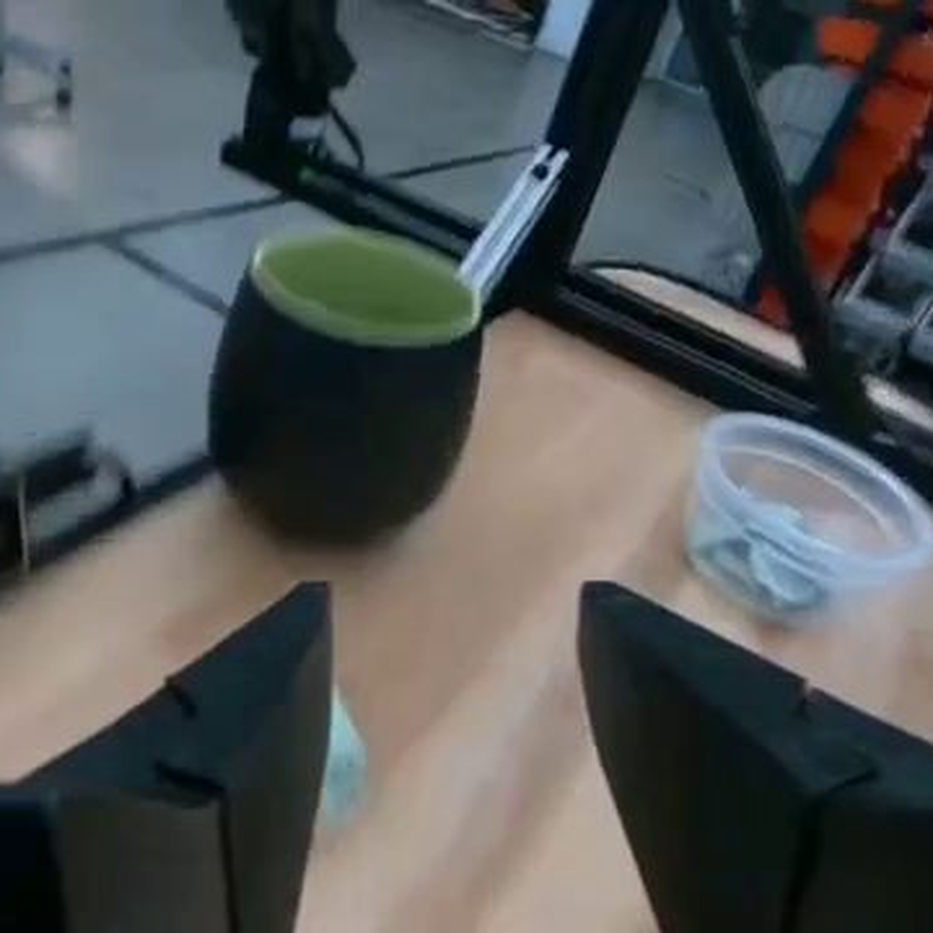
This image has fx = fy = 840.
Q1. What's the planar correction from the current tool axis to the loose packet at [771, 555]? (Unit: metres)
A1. right by 0.163 meters, down by 0.106 meters

